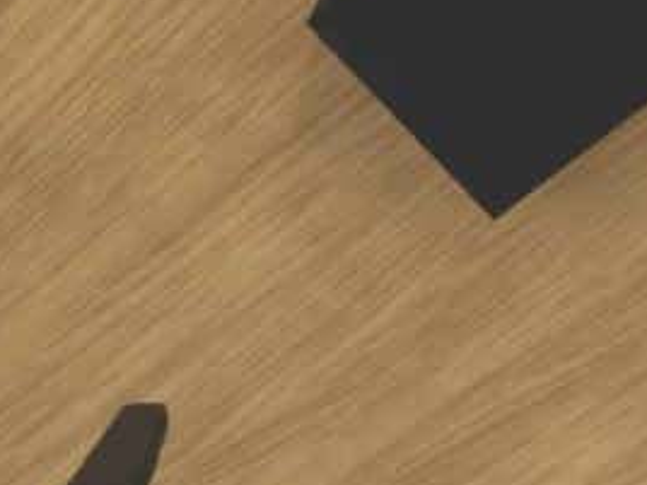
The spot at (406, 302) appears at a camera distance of 29.5cm.
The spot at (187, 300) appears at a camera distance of 30.6cm.
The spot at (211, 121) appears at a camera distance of 27.7cm.
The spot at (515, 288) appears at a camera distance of 28.8cm.
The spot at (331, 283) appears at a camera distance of 29.6cm.
